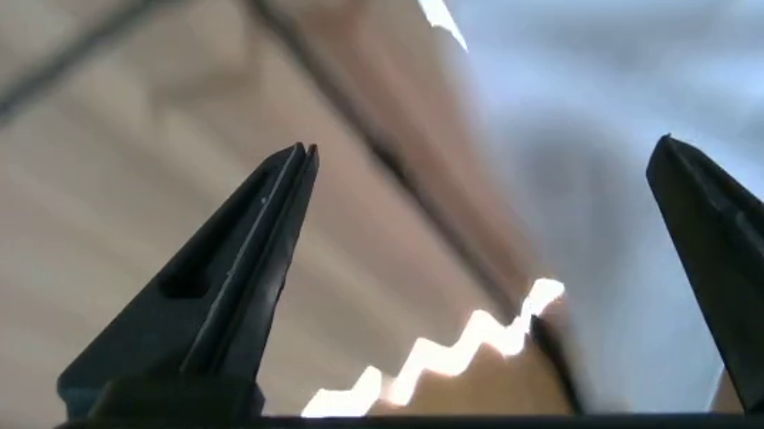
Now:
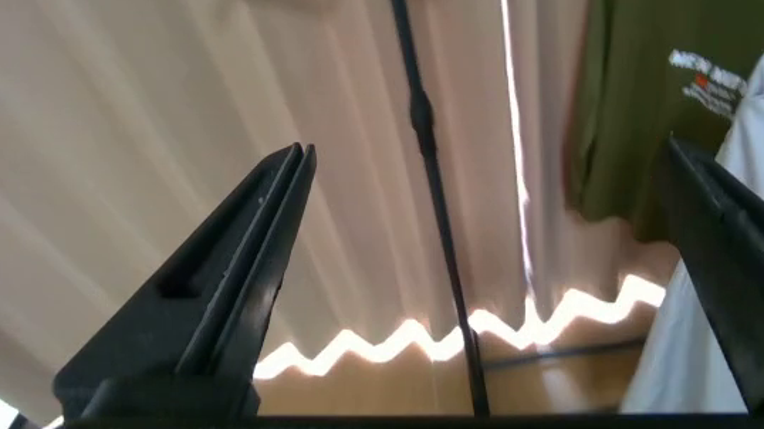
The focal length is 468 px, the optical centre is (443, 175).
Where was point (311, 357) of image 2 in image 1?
[396, 375]
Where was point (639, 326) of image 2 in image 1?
hidden
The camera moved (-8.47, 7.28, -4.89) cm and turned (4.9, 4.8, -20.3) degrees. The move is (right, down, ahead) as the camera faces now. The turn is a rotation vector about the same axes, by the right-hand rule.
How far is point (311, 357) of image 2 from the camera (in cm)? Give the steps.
Match in image 1: (396, 375)
Lens distortion: small
Corrected for the turn = (396, 375) rotated by (-4.9, -4.8, 20.3) degrees = (276, 390)
Parallax in x = 276 - 311 = -35 px
Pixels from centre = 276 - 443 = -167 px
Depth = (focal length × move right - pixels from centre × move ahead) / parallax = (468 × (-8.47) - (-167) × (-4.89)) / (-35) = (-3963.96 - 816.63) / (-35) = -4780.59 / (-35) = 136.6 cm
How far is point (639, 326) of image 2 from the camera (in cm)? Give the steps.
Match in image 1: hidden, so can't triangulate
Depth by eye ≈ 126.6 cm
